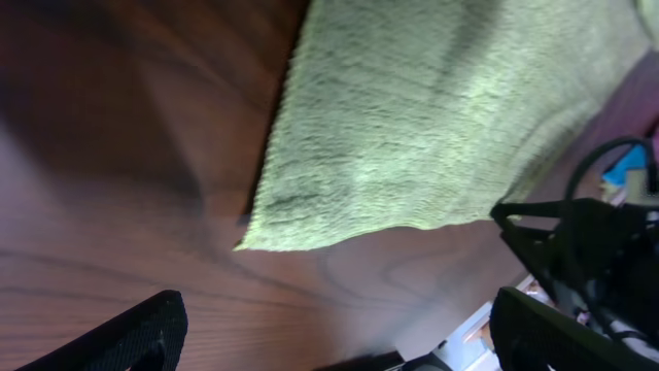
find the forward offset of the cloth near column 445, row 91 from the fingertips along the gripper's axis 8.1 centimeters
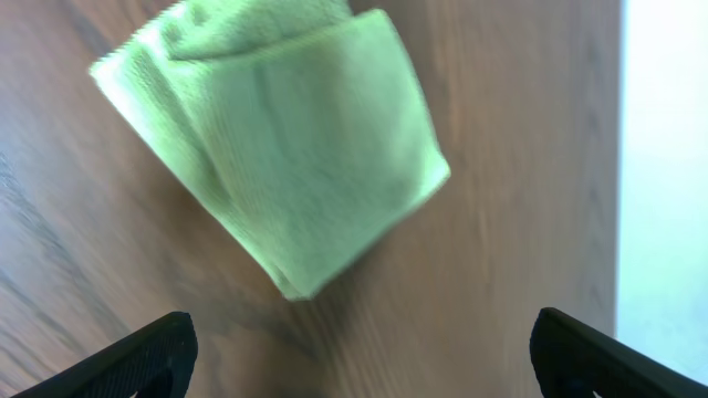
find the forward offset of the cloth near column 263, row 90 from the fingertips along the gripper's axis 8.9 centimeters
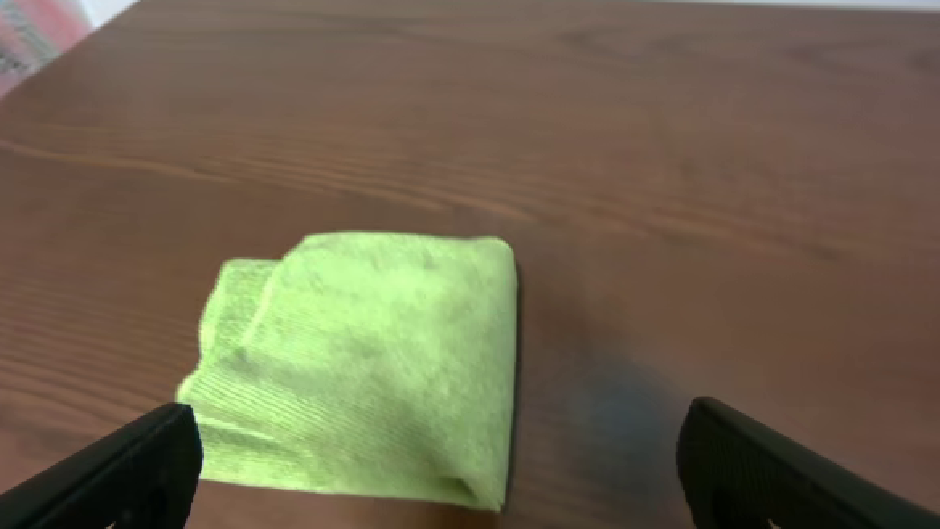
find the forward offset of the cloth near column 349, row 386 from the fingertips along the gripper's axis 10.3 centimeters
